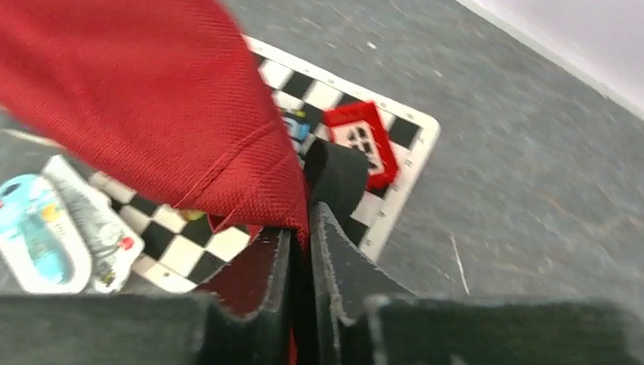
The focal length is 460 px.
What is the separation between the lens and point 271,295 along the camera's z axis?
0.254 ft

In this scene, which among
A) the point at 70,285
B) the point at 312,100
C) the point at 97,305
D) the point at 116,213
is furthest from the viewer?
the point at 312,100

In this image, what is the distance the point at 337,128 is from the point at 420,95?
12.2 cm

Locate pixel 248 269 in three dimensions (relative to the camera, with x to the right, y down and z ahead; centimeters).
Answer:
(-1.4, 1.7, 9.1)

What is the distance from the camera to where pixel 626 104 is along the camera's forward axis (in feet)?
1.970

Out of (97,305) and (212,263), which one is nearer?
(97,305)

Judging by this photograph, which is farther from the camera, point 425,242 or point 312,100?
point 312,100

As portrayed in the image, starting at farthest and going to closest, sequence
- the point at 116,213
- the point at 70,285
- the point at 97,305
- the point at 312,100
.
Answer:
the point at 312,100 > the point at 116,213 > the point at 70,285 > the point at 97,305

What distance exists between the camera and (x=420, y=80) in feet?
1.993

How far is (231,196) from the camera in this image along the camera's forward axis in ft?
0.434

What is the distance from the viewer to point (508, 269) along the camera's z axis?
1.679 ft

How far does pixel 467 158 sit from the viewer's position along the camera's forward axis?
56.4 cm

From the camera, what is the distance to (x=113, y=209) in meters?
0.527

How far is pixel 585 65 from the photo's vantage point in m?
0.617

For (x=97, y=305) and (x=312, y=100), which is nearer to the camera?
(x=97, y=305)

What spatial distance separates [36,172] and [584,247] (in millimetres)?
644

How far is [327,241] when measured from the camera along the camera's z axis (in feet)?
0.351

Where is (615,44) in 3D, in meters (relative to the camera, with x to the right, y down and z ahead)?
(0.369, -0.174, 0.578)

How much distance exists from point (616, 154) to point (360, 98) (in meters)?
0.322

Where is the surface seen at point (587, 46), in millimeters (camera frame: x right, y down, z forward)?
(350, -180, 607)

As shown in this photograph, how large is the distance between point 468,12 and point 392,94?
7.37 inches

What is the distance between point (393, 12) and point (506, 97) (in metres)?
0.199

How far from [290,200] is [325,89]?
485 millimetres
